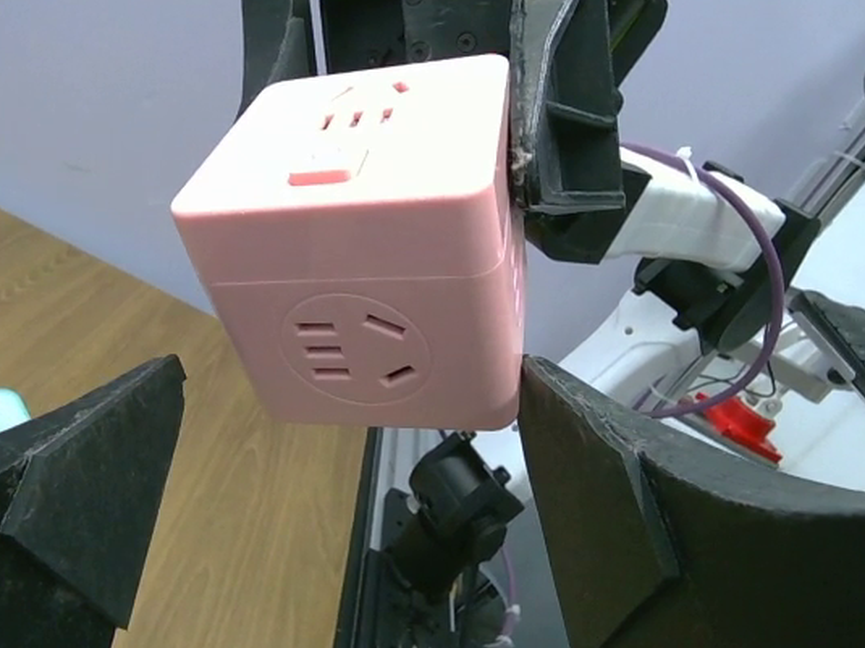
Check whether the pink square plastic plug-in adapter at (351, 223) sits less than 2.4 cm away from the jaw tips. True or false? False.
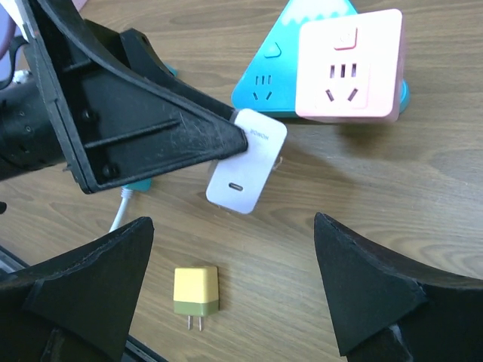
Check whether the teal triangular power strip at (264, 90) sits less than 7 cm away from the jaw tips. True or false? False.
